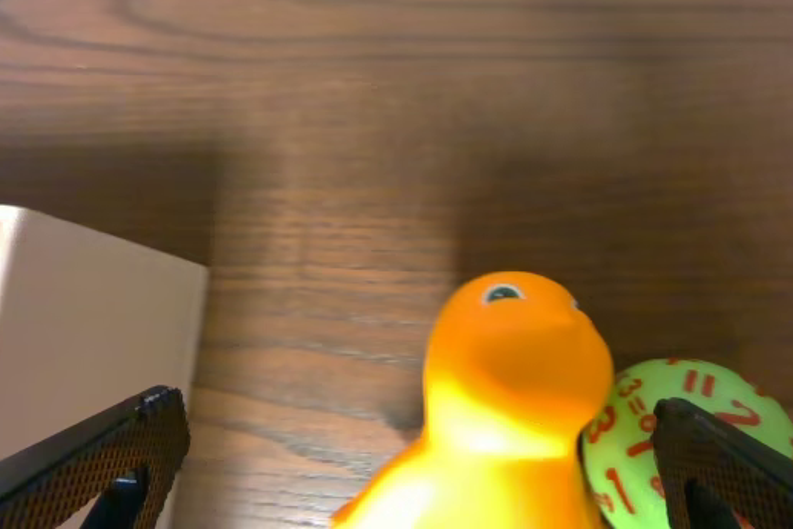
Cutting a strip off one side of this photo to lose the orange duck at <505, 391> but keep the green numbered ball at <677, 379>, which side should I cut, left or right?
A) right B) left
B) left
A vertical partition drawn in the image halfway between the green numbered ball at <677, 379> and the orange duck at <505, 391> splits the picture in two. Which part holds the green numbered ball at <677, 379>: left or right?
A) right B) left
A) right
